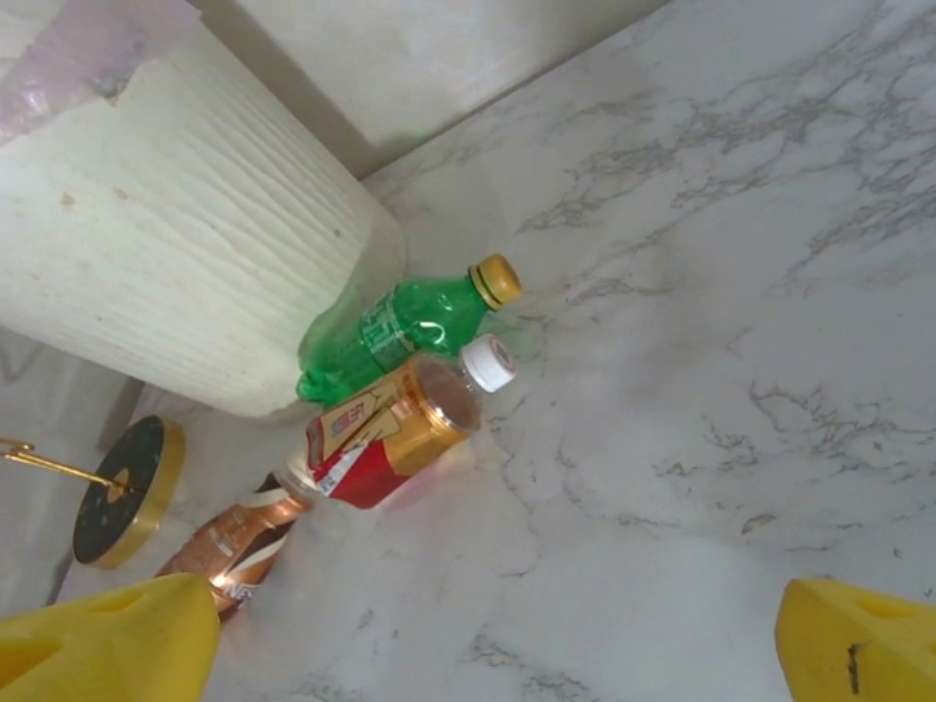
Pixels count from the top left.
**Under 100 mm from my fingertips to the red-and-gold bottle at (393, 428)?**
No

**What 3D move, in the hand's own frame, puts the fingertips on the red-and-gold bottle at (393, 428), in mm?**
left by 58, then down by 94, then forward by 222

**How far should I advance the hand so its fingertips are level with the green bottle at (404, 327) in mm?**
273

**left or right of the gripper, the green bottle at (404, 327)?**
left

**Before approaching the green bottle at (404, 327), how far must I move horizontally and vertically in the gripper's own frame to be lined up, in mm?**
left by 57, then down by 54

